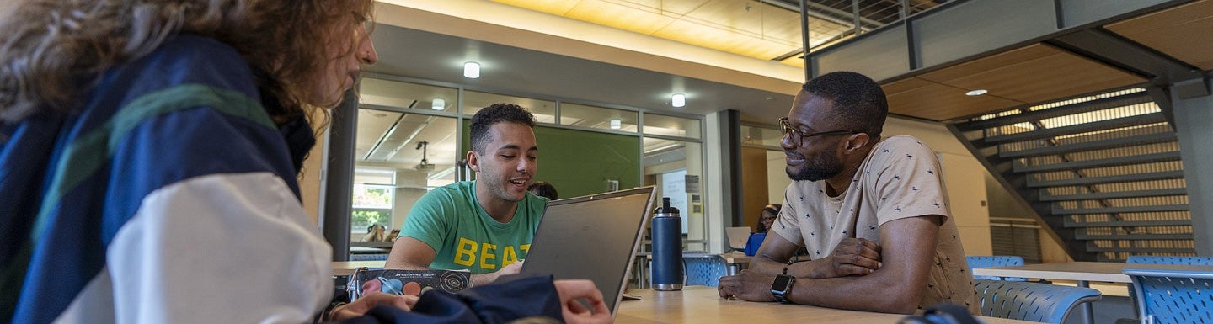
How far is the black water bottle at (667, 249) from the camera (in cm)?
163.7
